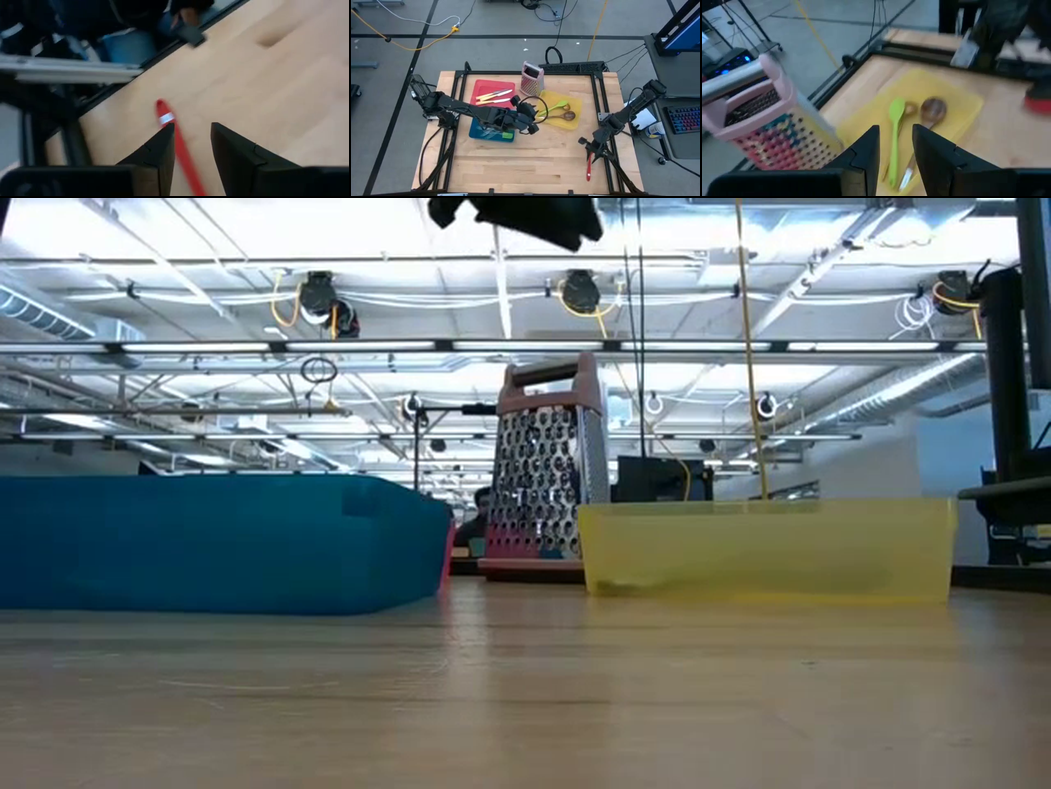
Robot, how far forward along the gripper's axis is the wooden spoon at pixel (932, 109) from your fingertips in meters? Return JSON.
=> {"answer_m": 0.275}
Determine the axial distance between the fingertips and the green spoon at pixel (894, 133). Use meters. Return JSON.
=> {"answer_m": 0.253}
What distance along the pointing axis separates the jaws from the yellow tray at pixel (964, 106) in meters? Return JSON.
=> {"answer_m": 0.286}
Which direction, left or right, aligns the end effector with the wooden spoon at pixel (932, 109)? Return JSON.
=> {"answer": "right"}
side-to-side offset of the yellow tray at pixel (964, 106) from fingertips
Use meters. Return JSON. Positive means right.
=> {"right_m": 0.190}
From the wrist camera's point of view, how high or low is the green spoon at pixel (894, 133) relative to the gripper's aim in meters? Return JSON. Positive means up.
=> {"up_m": -0.153}
